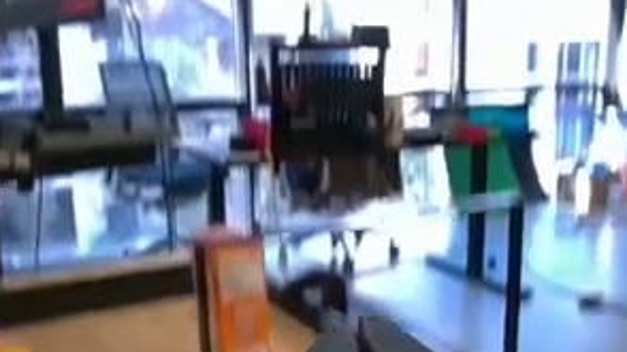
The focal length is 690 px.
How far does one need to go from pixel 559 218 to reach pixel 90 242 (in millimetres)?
3114

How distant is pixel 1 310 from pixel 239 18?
10.801 ft

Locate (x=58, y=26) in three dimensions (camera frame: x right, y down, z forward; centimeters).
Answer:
(-48.0, -27.9, 131.0)

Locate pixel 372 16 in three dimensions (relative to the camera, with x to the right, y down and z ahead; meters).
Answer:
(0.348, -0.951, 4.237)

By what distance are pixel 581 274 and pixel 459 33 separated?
172.5 centimetres

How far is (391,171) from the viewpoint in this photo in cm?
362.8

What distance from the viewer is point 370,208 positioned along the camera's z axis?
3.958m

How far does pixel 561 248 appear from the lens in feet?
13.375

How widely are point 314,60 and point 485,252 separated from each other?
1.818 meters

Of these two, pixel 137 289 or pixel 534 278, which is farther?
pixel 534 278

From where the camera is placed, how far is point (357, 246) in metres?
3.933

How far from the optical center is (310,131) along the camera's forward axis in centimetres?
258.5

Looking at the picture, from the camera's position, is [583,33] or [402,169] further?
[583,33]

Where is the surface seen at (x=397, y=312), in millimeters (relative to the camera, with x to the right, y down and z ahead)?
(393, 642, 3224)

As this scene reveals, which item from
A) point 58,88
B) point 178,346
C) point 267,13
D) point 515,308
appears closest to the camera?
point 515,308

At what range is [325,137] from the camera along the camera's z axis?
103.71 inches

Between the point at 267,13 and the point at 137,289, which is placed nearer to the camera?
the point at 137,289

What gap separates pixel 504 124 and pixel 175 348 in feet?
9.680

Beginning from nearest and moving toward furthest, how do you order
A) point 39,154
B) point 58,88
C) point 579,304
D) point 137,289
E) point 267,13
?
point 39,154
point 137,289
point 58,88
point 579,304
point 267,13

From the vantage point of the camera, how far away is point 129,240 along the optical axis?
3.733m

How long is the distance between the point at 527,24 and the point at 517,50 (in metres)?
0.184

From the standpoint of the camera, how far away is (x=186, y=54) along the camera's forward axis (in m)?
3.745

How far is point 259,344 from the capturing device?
0.566 metres
